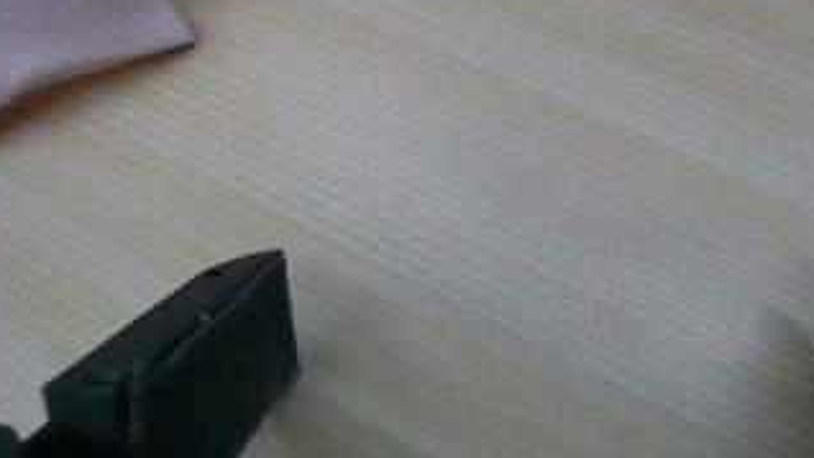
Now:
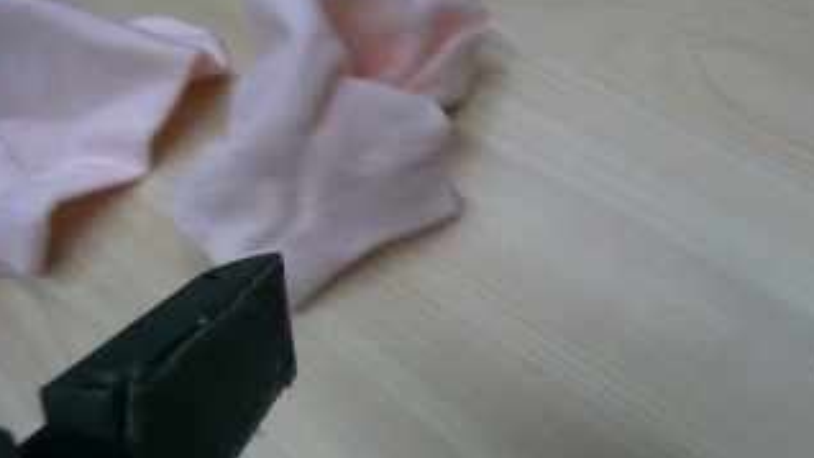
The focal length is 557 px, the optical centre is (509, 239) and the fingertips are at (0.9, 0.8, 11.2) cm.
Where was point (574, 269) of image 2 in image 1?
[341, 100]
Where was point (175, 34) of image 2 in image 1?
out of view
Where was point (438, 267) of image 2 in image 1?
[157, 107]
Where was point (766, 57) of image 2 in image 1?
out of view
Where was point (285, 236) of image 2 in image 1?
out of view
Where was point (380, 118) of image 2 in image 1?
out of view
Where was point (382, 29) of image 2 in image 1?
out of view
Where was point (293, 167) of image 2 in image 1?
out of view
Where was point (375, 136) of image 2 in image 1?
out of view
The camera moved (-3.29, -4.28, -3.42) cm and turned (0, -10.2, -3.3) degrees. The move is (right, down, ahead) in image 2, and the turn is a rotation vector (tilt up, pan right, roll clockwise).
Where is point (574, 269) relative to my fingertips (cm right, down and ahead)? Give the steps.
In image 1: (341, 100)
Lens distortion: small
Corrected for the turn = (341, 100) rotated by (0, 10.2, 3.3) degrees = (453, 99)
Disparity in y = 99 − 269 = -170 px
Pixels from centre = 99 − 239 = -140 px
Depth = (focal length × move down − pixels from centre × move ahead) / disparity = (557 × (-4.28) − (-140) × (-3.42)) / (-170) = (-2383.96 − 478.8) / (-170) = -2862.76 / (-170) = 16.8 cm
Right of the camera = (x − centre x) × depth / focal length = (574 − 509) × 16.8 / 557 = 2.0 cm
Down from the camera = (y − centre y) × depth / focal length = (269 − 239) × 16.8 / 557 = 0.9 cm
From the fingertips = (right, down, depth) − fingertips = (2.0, 0.9, 16.8) − (0.9, 0.8, 11.2) = (1.1, 0.1, 5.6) cm
Between the fingers? no
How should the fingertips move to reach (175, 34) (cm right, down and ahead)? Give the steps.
In image 1: out of view, so can't triangulate
Depth ≈ 22.4 cm
Right of the camera ≈ -13.6 cm
Down from the camera ≈ -8.3 cm
From the fingertips = (right, down, depth) − fingertips = (-13.6, -8.3, 22.4) − (0.9, 0.8, 11.2) = (-14.5, -9.1, 11.2) cm
Between the fingers? no
